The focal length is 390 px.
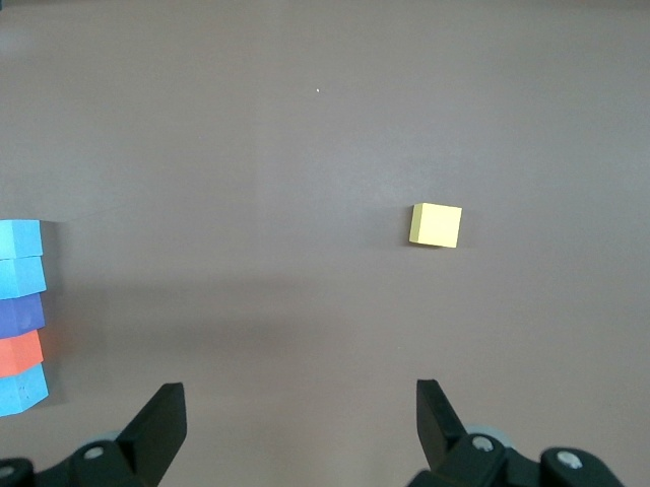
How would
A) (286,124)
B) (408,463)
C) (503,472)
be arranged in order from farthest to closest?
(408,463), (286,124), (503,472)

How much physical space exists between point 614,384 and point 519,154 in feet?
1.427

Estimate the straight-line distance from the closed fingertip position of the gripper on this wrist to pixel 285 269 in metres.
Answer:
0.497

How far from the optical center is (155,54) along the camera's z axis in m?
0.626

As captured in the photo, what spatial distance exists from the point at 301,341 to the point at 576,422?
505mm

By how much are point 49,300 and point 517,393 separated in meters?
0.816

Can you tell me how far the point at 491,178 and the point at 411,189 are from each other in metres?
0.134

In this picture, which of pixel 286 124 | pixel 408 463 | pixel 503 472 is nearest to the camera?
pixel 503 472

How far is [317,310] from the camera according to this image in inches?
26.10

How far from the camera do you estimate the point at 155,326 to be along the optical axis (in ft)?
2.168

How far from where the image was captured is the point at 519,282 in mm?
664

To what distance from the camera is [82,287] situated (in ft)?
2.146

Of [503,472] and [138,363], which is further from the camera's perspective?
[138,363]

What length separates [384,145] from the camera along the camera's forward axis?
2.115ft

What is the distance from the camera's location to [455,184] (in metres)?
0.651

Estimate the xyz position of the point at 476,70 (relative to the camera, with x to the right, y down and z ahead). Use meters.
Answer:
(0.244, -0.286, 0.638)

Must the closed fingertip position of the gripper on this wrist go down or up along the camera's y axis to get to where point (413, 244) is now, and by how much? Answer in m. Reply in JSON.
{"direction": "up", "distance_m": 0.062}

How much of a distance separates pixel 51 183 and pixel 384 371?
0.639m

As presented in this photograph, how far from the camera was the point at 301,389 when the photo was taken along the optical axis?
2.207 ft

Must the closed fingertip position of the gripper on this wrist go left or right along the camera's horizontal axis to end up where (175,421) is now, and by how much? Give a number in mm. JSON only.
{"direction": "left", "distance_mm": 46}

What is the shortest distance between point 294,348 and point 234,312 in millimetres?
118

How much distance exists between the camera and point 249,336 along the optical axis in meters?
0.664

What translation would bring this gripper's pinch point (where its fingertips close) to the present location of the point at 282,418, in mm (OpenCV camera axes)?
(-66, 240, 512)

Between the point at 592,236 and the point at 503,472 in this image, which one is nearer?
the point at 503,472

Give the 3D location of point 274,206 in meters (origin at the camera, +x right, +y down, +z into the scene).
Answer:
(-0.087, -0.064, 0.649)

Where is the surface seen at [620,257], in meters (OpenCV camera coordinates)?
(0.498, 0.021, 0.663)

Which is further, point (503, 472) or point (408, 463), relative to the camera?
point (408, 463)
